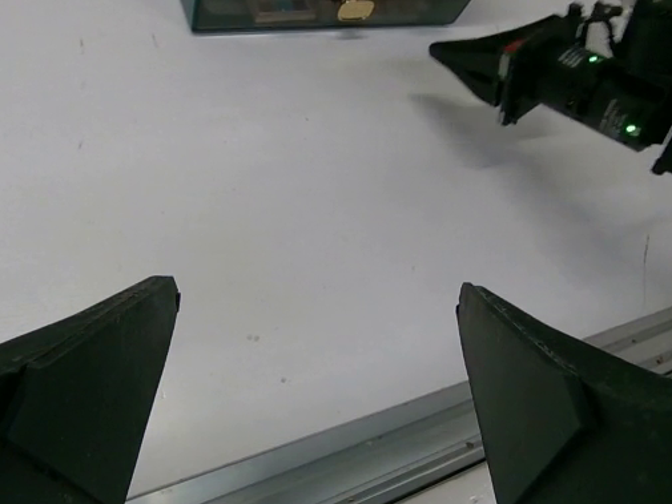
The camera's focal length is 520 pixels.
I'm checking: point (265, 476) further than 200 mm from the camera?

Yep.

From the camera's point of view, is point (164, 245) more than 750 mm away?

Nope.

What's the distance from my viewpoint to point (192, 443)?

372 mm.

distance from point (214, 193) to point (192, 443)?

200 mm.

